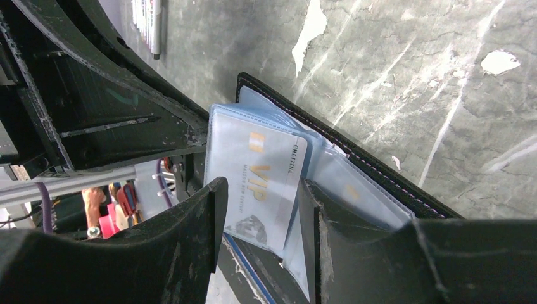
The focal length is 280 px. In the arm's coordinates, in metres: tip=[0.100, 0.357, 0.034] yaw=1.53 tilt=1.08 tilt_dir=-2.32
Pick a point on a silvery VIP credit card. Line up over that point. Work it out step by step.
Silvery VIP credit card: pixel (256, 154)
Going straight down, the gripper lands at: (270, 183)
Offset right in the picture ≈ -0.006 m
Offset up in the picture ≈ 0.016 m
Picture right, in the arm's axes = (cos(yaw), sin(yaw)) = (cos(1.53), sin(1.53)) = (0.041, 0.999)
Picture up, in the arm's axes = (-sin(yaw), cos(yaw)) = (-0.999, 0.041)
Move = offset right · picture right + offset up · picture up = -0.006 · (0.041, 0.999) + 0.016 · (-0.999, 0.041) = (-0.016, -0.005) m
Target = tip + move = (0.100, 0.357) + (-0.016, -0.005) = (0.084, 0.352) m
Distance to move = √((-0.016)² + (-0.005)²) = 0.017 m
Lined up before moving (within 0.02 m)? 0.017 < 0.02, so yes
